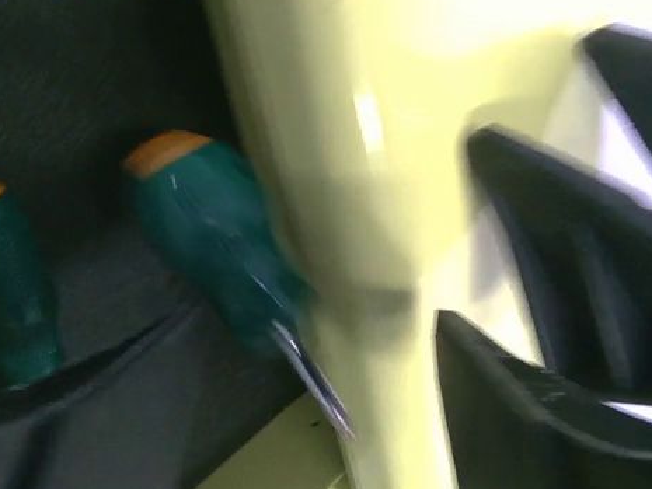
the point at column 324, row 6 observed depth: 119 mm.
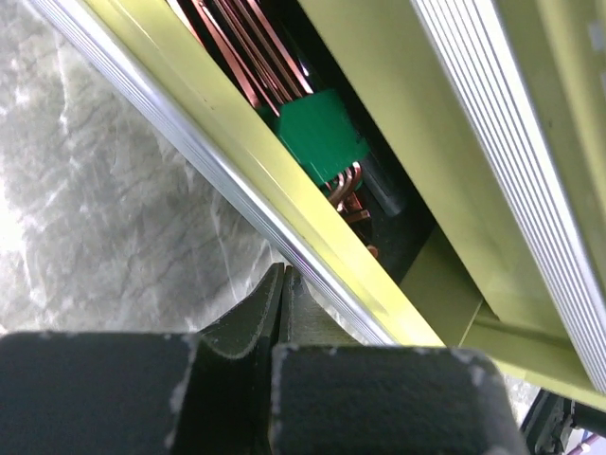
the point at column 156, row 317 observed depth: 166 mm.
